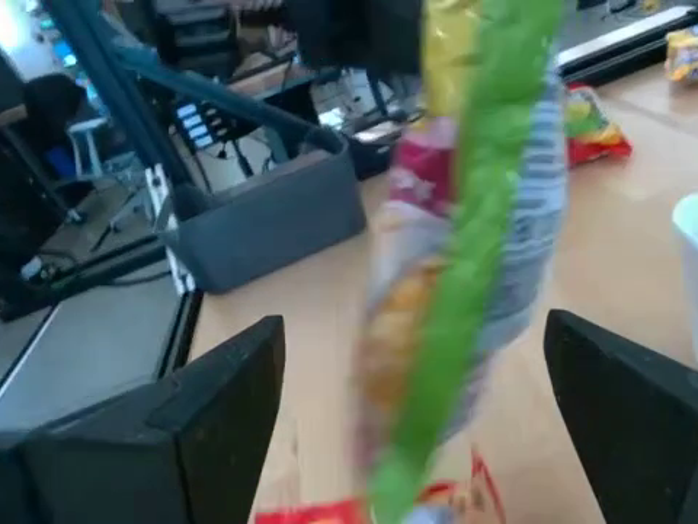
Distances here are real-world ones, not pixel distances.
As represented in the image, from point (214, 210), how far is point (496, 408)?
0.981ft

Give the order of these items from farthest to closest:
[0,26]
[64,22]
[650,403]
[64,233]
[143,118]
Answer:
[64,233] > [0,26] > [143,118] > [64,22] > [650,403]

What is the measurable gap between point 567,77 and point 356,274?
0.39 metres

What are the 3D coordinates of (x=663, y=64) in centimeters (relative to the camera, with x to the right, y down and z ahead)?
(37.5, -23.5, 54.2)

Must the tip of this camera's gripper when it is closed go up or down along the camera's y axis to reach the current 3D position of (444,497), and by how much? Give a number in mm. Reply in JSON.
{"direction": "down", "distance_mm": 74}

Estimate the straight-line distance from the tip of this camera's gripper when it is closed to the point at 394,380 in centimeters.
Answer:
1.0

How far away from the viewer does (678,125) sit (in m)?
0.42

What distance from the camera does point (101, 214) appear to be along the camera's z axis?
365.9 cm

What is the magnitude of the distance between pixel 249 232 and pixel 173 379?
1.253 ft

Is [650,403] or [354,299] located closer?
[650,403]

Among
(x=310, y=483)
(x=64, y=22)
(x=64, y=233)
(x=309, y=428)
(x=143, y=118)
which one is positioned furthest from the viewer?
(x=64, y=233)

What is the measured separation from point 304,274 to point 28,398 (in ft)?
6.91

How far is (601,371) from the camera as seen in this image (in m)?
0.08

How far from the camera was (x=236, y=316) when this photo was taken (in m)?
0.43

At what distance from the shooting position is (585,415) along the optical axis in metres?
0.09

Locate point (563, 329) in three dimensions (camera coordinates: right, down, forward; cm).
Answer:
(4.4, 1.4, 9.4)

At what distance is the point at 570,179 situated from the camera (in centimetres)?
41.2

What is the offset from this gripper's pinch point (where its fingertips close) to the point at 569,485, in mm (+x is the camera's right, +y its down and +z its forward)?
(83, 81, 95)

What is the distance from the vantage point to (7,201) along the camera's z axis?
320.8 centimetres

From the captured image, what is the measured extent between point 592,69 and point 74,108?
351.5 centimetres

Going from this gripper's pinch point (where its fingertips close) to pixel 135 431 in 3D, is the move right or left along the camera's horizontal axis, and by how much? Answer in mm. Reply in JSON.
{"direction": "left", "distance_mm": 41}

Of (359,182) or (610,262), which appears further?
(359,182)

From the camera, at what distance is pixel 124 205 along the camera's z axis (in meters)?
3.64

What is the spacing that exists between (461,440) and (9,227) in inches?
23.69

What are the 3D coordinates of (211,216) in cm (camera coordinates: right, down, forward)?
(-12.5, -4.2, 43.3)

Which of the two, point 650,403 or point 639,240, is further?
point 639,240

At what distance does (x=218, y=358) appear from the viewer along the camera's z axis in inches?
3.25
